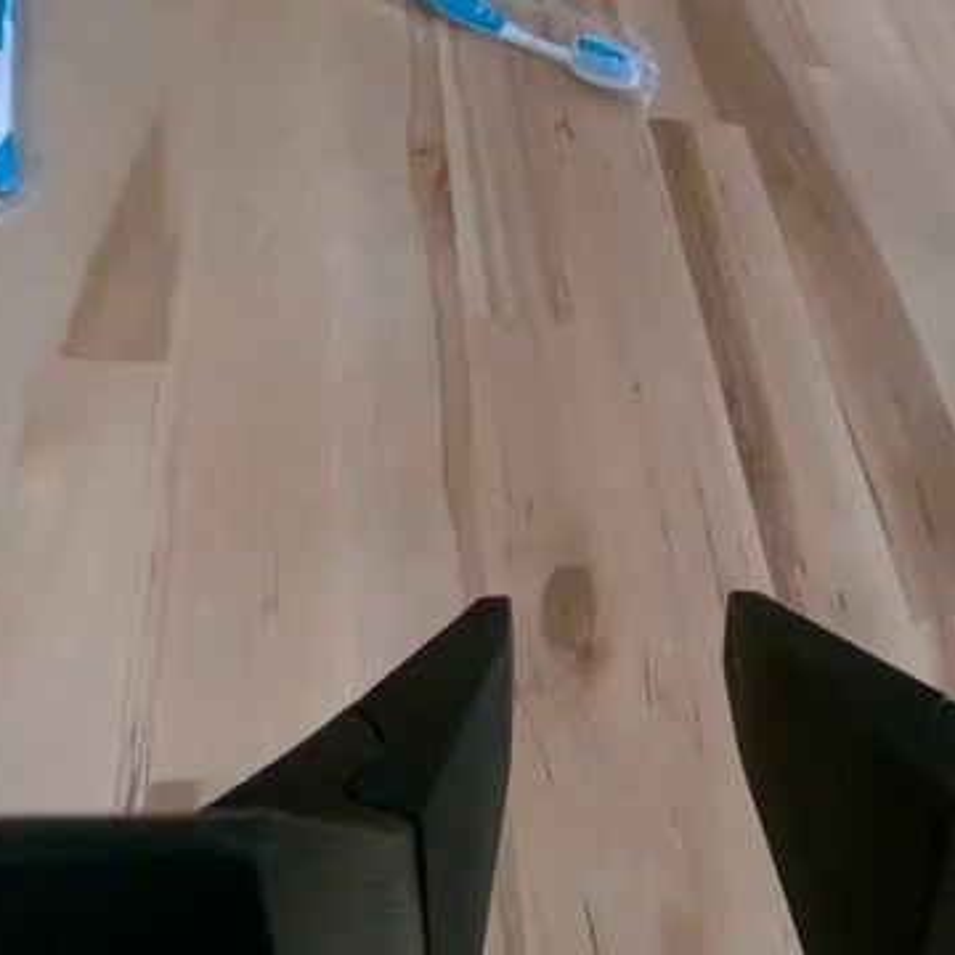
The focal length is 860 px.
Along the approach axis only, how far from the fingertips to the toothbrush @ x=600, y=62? 32.2 cm
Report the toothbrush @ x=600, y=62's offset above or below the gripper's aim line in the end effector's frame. up: 9.5 cm
